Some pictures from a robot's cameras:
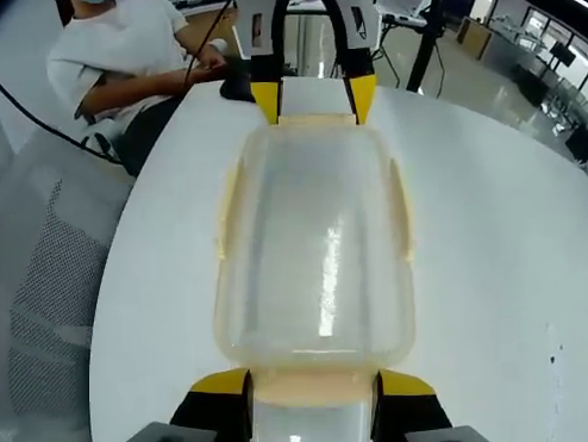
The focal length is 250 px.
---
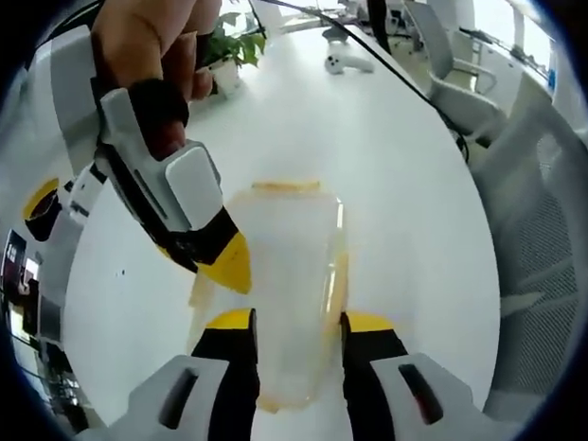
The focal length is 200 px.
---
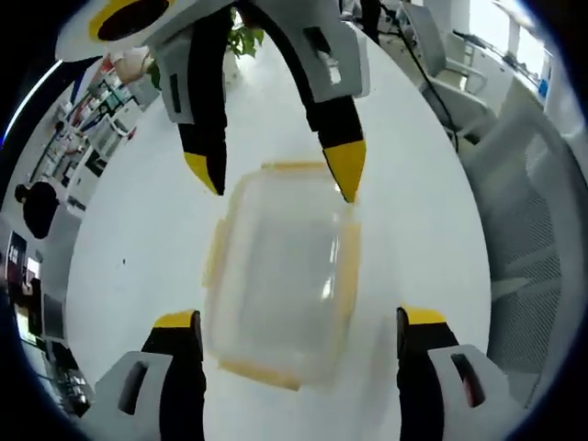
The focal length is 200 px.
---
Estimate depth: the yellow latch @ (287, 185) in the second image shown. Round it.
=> Looks like 27 cm.
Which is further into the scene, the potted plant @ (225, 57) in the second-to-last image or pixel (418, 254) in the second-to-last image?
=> The potted plant @ (225, 57) in the second-to-last image lies farther out.
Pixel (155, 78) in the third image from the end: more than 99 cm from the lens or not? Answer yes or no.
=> no
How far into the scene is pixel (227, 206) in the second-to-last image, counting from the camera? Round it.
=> Somewhere near 28 cm.
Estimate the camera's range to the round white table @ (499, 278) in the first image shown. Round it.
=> I'd estimate 22 cm.
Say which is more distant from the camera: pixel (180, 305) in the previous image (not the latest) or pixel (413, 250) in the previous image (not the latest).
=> Probably pixel (180, 305) in the previous image (not the latest).
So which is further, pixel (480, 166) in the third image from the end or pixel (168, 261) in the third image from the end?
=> The farther one is pixel (480, 166) in the third image from the end.
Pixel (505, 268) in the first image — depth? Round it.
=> Approximately 23 cm.
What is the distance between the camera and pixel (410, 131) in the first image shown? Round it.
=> Somewhere near 35 cm.
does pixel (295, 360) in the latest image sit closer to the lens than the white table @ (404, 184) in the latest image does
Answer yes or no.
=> yes
